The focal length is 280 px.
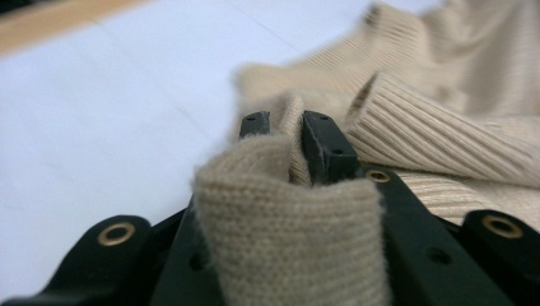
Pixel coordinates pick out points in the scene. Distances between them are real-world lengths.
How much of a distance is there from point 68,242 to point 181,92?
0.14 meters

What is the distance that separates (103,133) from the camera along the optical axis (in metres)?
0.21

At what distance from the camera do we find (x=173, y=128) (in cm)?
21.5

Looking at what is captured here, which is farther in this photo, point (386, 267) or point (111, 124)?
point (111, 124)

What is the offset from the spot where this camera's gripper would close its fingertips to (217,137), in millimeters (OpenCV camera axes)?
(-45, -8, 103)

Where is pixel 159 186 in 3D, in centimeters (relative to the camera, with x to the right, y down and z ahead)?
(-7.5, 2.3, 18.8)

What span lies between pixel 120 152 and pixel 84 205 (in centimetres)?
4.3

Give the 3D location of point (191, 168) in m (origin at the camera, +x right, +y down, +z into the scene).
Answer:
(-0.056, 0.011, 0.196)

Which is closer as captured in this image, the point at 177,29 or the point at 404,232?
the point at 404,232

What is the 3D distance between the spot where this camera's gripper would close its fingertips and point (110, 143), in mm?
159

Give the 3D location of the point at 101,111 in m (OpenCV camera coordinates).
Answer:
(-0.137, -0.034, 0.223)

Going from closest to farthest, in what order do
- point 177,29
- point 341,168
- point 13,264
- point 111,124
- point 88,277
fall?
1. point 88,277
2. point 341,168
3. point 13,264
4. point 111,124
5. point 177,29

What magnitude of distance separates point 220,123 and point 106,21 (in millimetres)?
191

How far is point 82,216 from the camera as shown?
6.92 inches

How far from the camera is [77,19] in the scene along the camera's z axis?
0.29m

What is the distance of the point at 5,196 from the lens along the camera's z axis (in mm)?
182

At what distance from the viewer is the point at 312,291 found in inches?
2.04

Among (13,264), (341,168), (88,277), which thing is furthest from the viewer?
(13,264)

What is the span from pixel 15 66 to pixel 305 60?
262 millimetres

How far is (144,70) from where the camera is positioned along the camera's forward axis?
0.815 ft

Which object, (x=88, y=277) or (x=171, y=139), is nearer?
(x=88, y=277)

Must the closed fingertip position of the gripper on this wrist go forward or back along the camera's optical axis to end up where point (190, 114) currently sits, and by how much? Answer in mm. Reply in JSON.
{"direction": "forward", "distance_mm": 115}

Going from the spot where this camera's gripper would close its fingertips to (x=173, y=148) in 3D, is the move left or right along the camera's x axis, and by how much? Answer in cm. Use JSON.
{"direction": "left", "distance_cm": 7.6}

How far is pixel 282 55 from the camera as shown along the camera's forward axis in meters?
0.26

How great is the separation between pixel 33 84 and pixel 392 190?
0.969 ft

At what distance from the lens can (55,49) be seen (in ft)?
0.86
